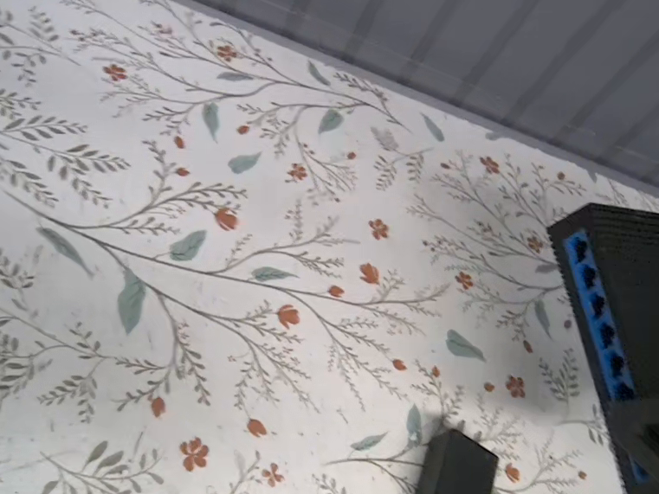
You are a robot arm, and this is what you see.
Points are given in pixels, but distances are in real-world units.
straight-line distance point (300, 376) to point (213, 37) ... 26.4 cm.
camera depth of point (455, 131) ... 54.0 cm.
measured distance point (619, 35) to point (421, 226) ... 23.7 cm.
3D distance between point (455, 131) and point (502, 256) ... 11.8 cm.
